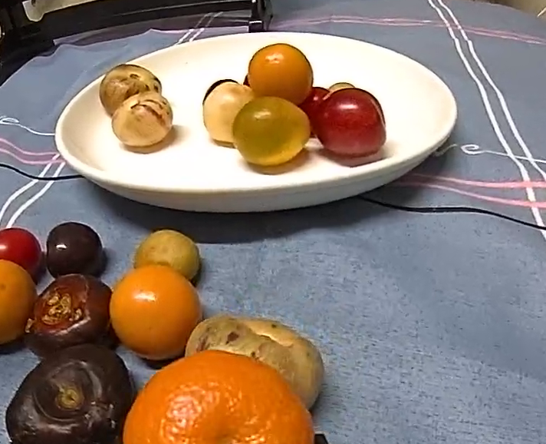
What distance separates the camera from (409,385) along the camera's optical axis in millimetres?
157

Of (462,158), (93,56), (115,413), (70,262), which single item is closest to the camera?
(115,413)

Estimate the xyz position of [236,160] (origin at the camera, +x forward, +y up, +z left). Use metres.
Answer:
(0.277, 0.037, 0.021)

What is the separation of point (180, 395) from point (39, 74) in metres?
0.530

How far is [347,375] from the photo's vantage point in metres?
0.162

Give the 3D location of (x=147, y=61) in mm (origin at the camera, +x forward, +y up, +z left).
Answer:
(372, 139, 100)

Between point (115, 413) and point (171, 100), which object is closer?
point (115, 413)

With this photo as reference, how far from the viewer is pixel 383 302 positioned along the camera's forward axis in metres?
0.187

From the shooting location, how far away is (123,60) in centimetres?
48.8

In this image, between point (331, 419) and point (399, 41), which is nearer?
point (331, 419)

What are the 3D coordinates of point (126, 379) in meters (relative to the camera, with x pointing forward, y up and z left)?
(0.149, -0.053, 0.050)

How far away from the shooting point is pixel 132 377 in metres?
0.166

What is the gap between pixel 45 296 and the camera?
181 millimetres

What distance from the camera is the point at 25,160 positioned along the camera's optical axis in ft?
1.042

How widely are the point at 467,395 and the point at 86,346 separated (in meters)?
0.140

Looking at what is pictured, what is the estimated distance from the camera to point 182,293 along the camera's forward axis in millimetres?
165

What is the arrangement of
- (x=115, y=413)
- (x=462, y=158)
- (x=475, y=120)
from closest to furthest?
(x=115, y=413) → (x=462, y=158) → (x=475, y=120)

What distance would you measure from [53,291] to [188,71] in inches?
10.02

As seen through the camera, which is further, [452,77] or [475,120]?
[452,77]

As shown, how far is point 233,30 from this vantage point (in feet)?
1.810

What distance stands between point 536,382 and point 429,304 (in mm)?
55

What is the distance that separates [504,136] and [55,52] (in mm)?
539

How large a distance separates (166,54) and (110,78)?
0.253 ft
